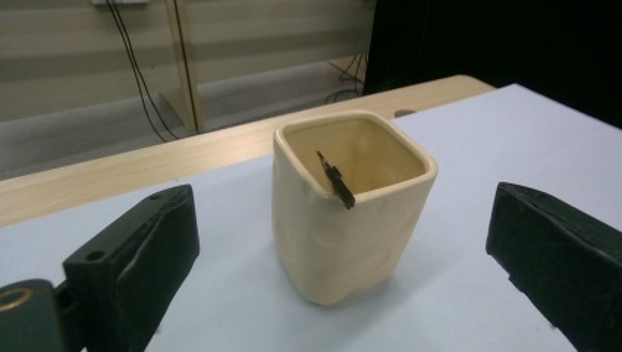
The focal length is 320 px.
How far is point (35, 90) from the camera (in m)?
1.04
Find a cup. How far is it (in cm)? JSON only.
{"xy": [339, 245], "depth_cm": 17.4}
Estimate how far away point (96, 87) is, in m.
1.14
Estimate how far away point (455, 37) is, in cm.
124.3
